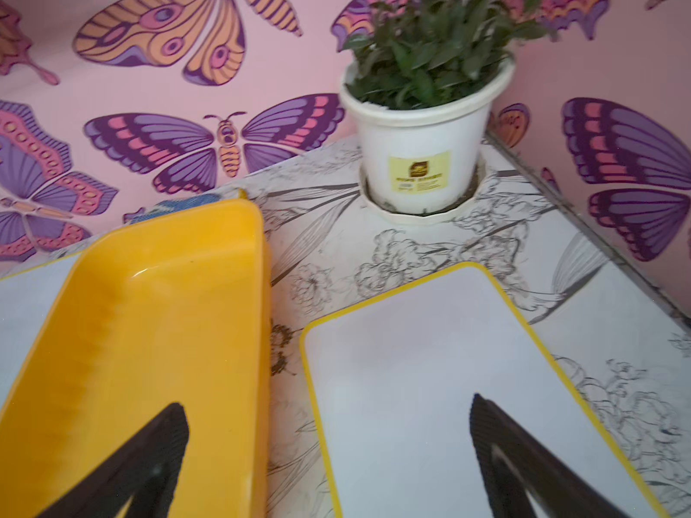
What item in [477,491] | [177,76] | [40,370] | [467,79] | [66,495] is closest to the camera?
[66,495]

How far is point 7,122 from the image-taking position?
0.350 metres

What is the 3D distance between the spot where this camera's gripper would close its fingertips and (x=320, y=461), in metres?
0.194

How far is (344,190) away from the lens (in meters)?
0.426

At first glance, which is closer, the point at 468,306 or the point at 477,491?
the point at 477,491

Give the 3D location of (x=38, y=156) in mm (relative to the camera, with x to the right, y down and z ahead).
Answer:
(-440, -138, 387)

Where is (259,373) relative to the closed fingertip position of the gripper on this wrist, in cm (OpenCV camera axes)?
(-6.5, 3.7, 13.7)

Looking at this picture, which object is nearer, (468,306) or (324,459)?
(324,459)

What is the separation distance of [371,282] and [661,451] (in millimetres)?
249

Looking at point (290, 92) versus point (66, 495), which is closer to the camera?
point (66, 495)

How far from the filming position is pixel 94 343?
1.103 feet

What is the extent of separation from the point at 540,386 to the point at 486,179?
0.236 meters

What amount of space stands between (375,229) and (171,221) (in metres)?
0.261

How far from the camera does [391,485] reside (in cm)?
23.6

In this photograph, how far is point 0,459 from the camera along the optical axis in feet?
0.780

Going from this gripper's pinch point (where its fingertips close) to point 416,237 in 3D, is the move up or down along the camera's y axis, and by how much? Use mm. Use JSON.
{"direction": "up", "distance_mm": 74}

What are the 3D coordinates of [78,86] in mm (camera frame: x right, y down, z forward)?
(-342, -206, 347)

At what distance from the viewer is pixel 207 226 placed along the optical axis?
1.212ft

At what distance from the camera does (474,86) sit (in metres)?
0.262

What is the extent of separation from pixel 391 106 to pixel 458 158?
0.089m

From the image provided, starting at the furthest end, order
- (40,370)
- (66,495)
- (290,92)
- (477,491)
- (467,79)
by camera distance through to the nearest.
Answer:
1. (290,92)
2. (40,370)
3. (467,79)
4. (477,491)
5. (66,495)

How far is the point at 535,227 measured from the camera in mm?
338

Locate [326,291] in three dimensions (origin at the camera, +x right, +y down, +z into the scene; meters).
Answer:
(-0.023, 0.035, 0.342)

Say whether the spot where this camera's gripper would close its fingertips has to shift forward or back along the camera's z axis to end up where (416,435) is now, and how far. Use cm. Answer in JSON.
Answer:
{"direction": "forward", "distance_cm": 15.6}

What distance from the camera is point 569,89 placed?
0.343 m

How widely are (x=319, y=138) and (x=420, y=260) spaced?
0.279m

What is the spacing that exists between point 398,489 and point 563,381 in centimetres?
15.9
